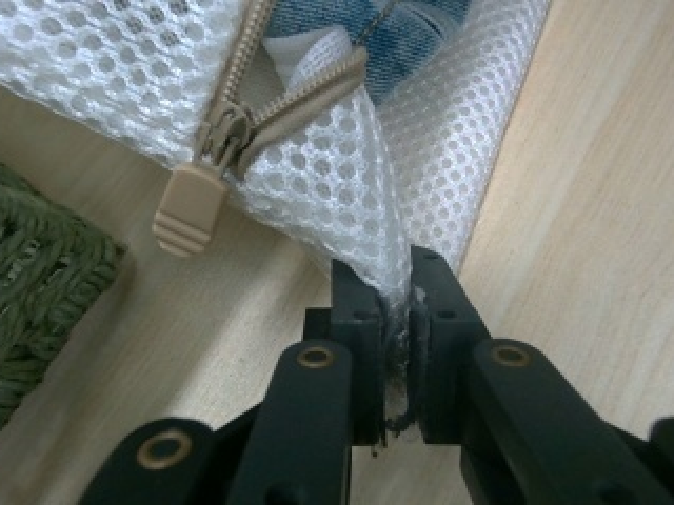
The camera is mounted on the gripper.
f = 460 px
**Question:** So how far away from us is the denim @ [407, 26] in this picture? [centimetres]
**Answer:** approx. 10.9 centimetres

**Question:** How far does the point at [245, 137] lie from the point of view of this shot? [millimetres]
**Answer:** approx. 77 millimetres

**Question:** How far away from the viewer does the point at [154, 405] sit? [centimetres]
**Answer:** approx. 11.5 centimetres

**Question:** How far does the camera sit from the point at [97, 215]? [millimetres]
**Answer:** approx. 133 millimetres

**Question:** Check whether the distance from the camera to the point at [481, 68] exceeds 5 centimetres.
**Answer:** yes

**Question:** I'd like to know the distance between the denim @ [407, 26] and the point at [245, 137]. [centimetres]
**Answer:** approx. 5.7 centimetres

